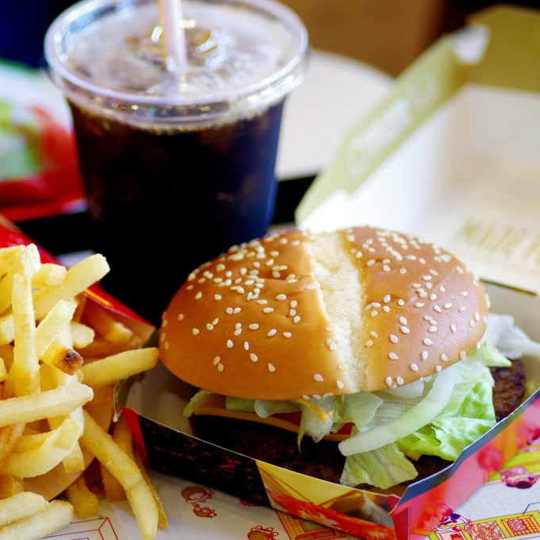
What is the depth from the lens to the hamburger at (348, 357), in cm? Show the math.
Opposite edges: (158, 352), (539, 352)
Physical size parallel to the image plane ≈ 12.7 cm
Size in pixels = 539 − 158 = 381 px
Focal length ≈ 3380 px
Depth = focal length × physical size ÷ size in pixels = 3380 × 12.7 ÷ 381 = 112.7 cm
